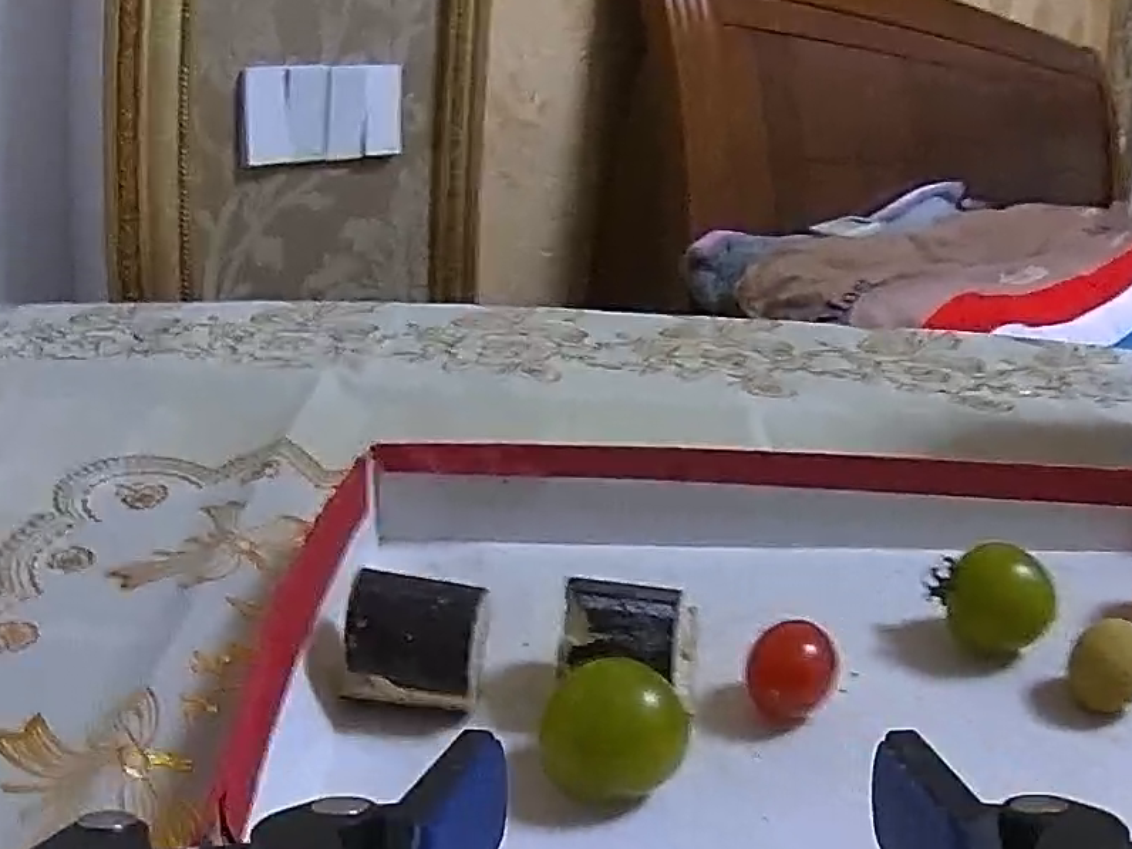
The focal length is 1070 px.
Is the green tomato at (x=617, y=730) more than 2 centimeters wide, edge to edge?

yes

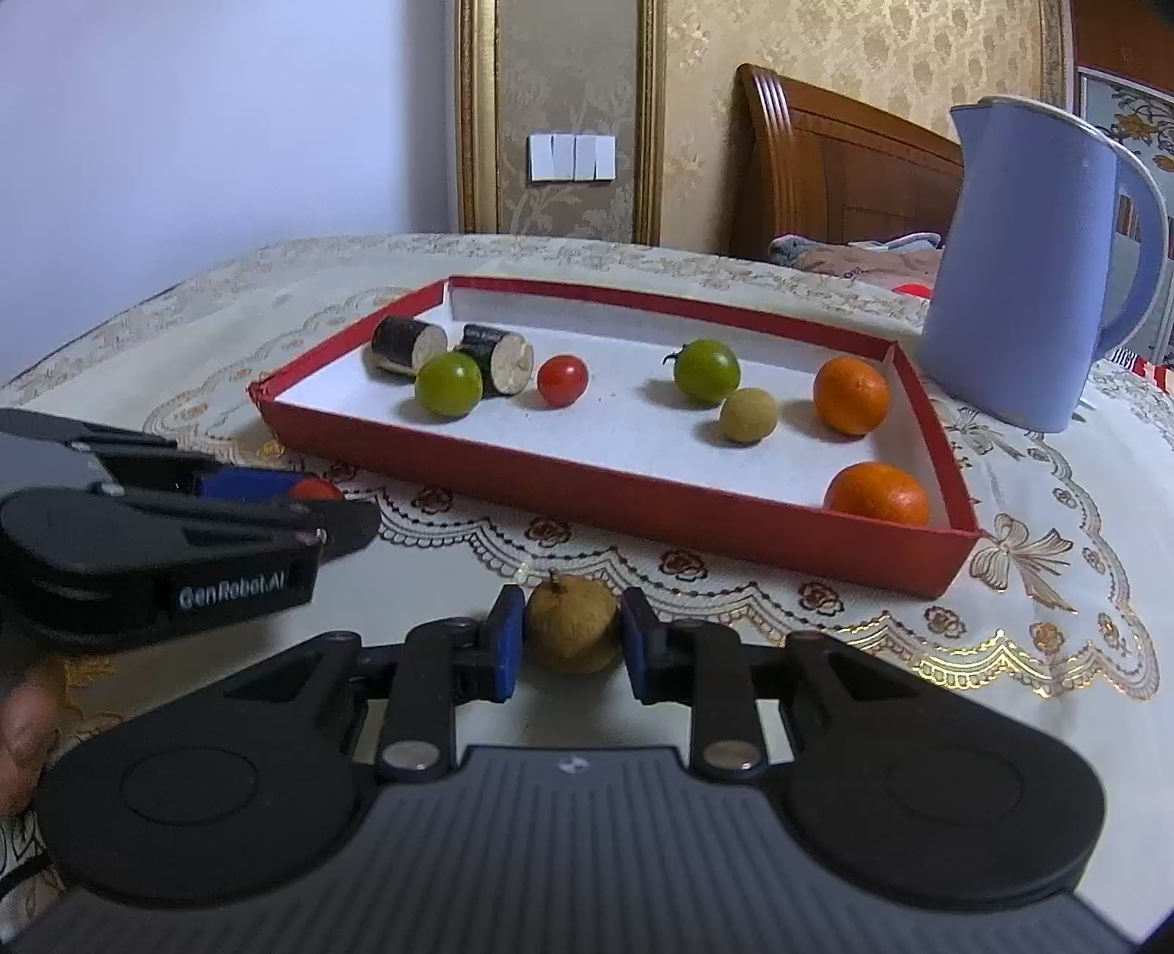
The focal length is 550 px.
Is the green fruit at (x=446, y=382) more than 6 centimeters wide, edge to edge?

no

